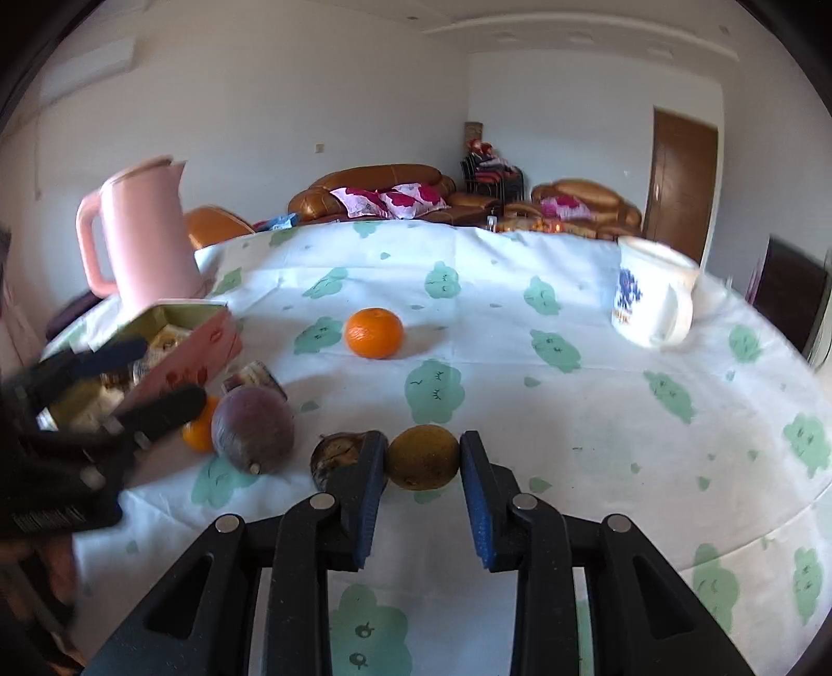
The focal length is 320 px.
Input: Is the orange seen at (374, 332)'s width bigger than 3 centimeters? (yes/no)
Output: Yes
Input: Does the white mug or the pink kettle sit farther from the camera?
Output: The pink kettle
